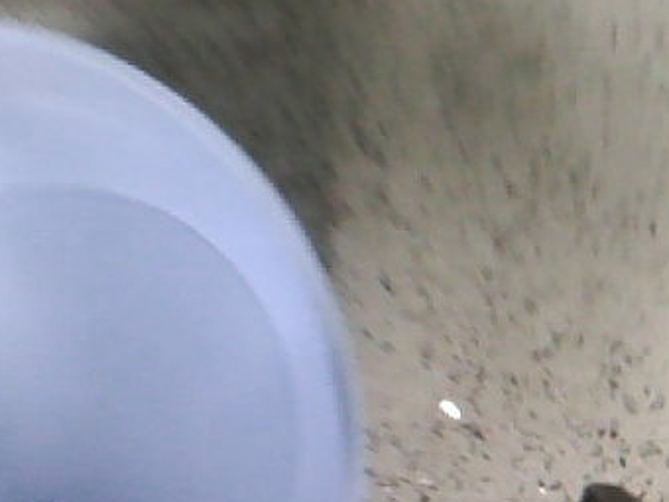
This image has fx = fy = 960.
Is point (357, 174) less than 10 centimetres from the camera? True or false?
false
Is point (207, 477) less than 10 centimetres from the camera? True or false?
false
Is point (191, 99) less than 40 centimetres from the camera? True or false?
true
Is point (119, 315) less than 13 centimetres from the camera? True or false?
false
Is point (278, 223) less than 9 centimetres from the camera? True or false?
false
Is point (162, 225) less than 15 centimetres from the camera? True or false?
false
